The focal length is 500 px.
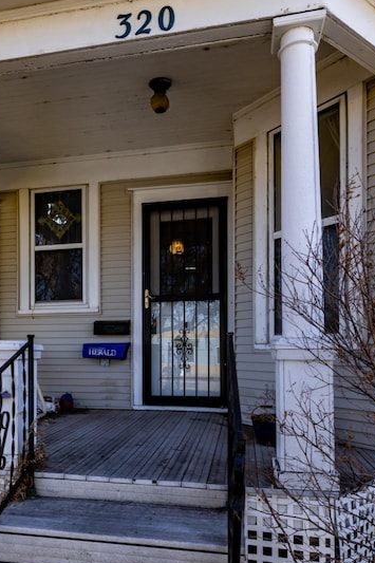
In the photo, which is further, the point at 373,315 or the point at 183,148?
the point at 183,148

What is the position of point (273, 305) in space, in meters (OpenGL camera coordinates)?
(0.72, -0.23, -4.37)

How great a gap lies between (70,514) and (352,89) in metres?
3.61

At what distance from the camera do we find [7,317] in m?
5.74

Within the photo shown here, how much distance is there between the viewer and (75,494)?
271 centimetres

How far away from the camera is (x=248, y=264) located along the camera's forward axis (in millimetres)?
4737

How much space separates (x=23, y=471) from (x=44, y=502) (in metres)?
0.22

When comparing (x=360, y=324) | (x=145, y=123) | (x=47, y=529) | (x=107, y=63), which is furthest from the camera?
(x=145, y=123)

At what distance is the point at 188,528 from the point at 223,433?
1770 mm

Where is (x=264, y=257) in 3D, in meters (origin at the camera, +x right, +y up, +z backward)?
(0.67, 0.19, -4.54)

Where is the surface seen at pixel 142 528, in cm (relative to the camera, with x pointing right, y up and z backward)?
(-22, -124, -234)

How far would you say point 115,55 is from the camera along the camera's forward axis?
133 inches

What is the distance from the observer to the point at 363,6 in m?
3.42

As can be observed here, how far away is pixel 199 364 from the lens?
5.35 metres

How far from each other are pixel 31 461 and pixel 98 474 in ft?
1.35

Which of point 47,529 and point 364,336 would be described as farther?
point 364,336

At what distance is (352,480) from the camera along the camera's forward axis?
2844 millimetres

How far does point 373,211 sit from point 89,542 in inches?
118

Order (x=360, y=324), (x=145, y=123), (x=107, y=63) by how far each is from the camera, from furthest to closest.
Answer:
(x=145, y=123), (x=107, y=63), (x=360, y=324)

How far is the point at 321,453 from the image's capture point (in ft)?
8.33

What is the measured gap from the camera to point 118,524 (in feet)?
7.80

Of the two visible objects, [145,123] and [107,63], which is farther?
[145,123]

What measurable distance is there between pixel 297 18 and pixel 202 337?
3150mm
